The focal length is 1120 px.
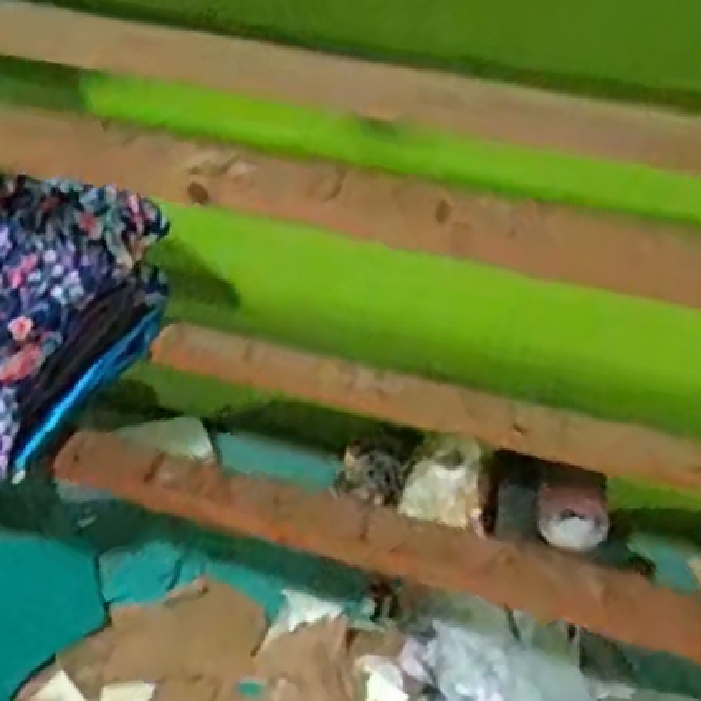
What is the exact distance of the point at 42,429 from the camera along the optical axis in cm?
74.3

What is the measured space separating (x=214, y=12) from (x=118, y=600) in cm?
56.4

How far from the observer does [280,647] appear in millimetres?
923

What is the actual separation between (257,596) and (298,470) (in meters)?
0.235

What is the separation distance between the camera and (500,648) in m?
0.910

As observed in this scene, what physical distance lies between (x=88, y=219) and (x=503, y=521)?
1.433 feet

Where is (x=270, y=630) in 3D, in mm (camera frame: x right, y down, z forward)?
(-69, 242, 954)

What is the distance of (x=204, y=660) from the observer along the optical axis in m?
0.925

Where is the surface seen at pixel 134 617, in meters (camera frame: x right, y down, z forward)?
(-0.186, 0.230, 0.948)

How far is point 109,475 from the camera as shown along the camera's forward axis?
0.760 metres

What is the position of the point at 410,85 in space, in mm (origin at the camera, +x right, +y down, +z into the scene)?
(43, -191, 825)

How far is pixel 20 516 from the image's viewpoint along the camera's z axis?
1.042 m

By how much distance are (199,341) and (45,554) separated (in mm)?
267

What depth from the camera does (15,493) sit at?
103.9cm

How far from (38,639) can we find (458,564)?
16.35 inches

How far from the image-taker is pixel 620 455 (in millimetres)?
829

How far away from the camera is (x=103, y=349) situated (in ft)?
2.627
